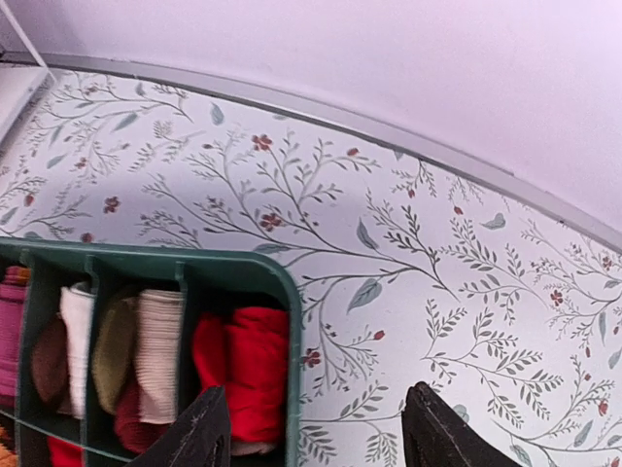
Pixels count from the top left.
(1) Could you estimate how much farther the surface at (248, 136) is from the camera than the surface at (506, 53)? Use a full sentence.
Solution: The distance from the camera to the surface at (248, 136) exceeds that to the surface at (506, 53) by 97 millimetres.
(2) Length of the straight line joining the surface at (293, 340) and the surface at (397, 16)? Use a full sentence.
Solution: The real-world distance between the surface at (293, 340) and the surface at (397, 16) is approximately 222 millimetres.
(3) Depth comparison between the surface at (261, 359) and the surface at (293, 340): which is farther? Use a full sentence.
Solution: Of the surface at (261, 359) and the surface at (293, 340), the camera is farther from the surface at (261, 359).
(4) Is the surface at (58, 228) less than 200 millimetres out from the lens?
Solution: no
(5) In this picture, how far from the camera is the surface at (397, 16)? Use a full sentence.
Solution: The range from the camera to the surface at (397, 16) is 199 millimetres.
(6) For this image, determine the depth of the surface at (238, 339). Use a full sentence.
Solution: The surface at (238, 339) lies at roughly 182 millimetres from the camera.
